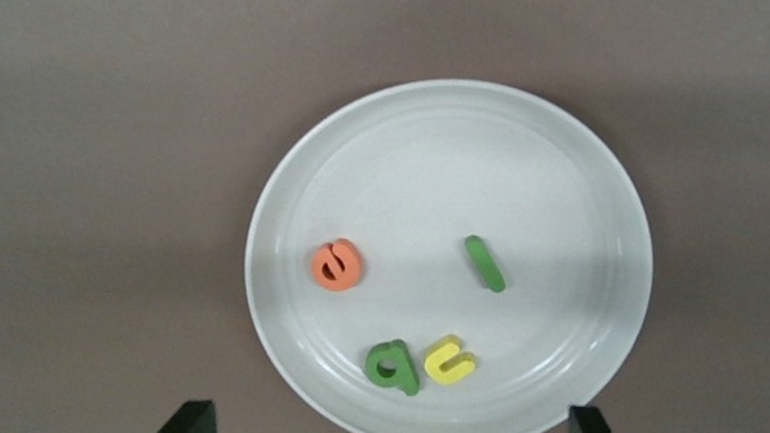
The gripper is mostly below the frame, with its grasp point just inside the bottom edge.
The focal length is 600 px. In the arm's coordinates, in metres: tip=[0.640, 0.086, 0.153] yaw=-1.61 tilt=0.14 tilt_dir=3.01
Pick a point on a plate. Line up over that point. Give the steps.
Plate: at (427, 164)
Going straight down, the gripper lands at: (416, 243)
Gap right in the image: about 0.006 m
Gap up in the image: about 0.042 m
Image right, in the arm's axes = (cos(yaw), sin(yaw)) = (cos(-1.61), sin(-1.61)) = (-0.039, -0.999)
Image up, in the arm's axes = (-sin(yaw), cos(yaw)) = (0.999, -0.039)
Move = gap right * image right + gap up * image up = 0.006 * (-0.039, -0.999) + 0.042 * (0.999, -0.039) = (0.042, -0.008) m
Goal = tip + move = (0.640, 0.086) + (0.042, -0.008) = (0.682, 0.078) m
Distance to move = sqrt(0.042^2 + (-0.008)^2) = 0.043 m
Lined up already (within 0.02 m)? 0.043 >= 0.02, so no
